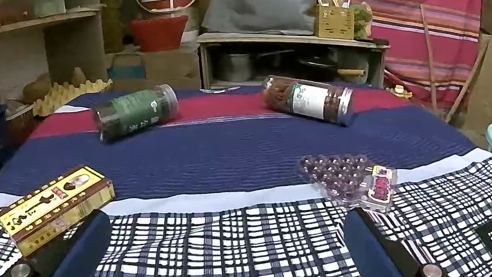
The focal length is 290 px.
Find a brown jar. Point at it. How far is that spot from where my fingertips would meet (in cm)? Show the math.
Where the fingertips would meet: at (225, 207), depth ≈ 13.1 cm
Brown jar: at (313, 99), depth ≈ 41.6 cm
Ahead = object depth − fingertip depth = 41.6 − 13.1 = 28.5 cm
Right of the fingertips ≈ 13.3 cm
Down from the fingertips ≈ -8.4 cm
Total distance = √(ahead² + right² + down²) = √(28.5² + 13.3² + (-8.4)²) = 32.6 cm
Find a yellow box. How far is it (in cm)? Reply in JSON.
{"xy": [39, 216], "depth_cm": 21.2}
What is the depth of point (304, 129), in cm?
40.5
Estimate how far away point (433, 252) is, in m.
0.178
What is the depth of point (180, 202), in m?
0.269
